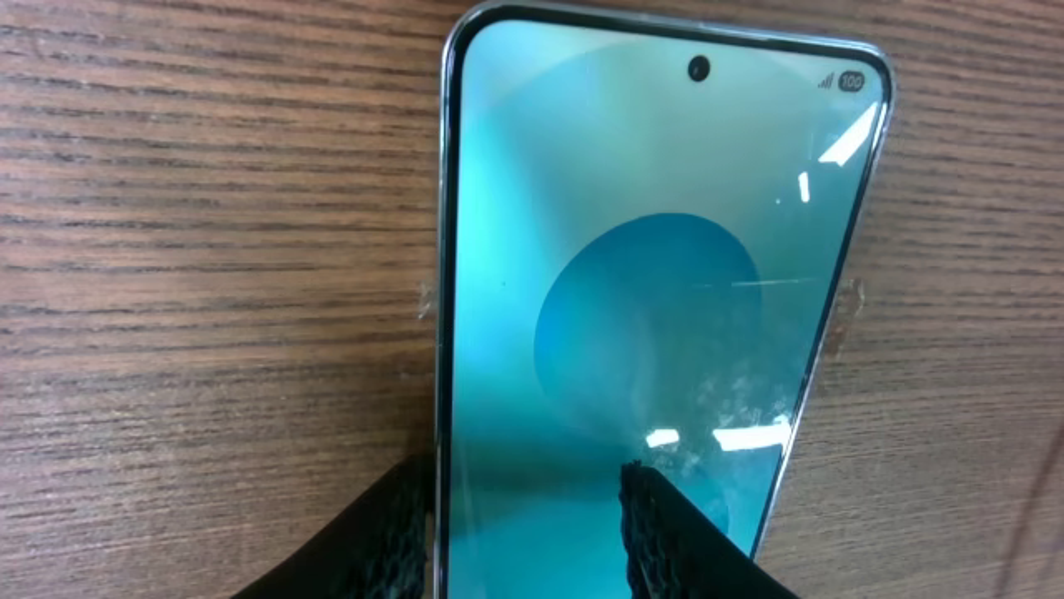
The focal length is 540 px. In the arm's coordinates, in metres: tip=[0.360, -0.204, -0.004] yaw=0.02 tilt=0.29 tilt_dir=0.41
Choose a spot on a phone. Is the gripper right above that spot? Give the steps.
Phone: at (662, 142)
Spot straight below the gripper: (526, 487)
Offset right in the image ≈ 0.019 m
Offset up in the image ≈ 0.060 m
Image right, in the arm's axes = (cos(yaw), sin(yaw)) = (cos(0.02), sin(0.02)) = (1.000, 0.020)
Image up, in the arm's axes = (-sin(yaw), cos(yaw)) = (-0.020, 1.000)
Move = offset right × image right + offset up × image up = 0.019 × (1.000, 0.020) + 0.060 × (-0.020, 1.000) = (0.018, 0.060) m
Goal = tip + move = (0.360, -0.204) + (0.018, 0.060) = (0.378, -0.144) m
Distance to move = √(0.018² + 0.060²) = 0.063 m
Lined up (within 0.02 m)? 0.063 ≥ 0.02, so no
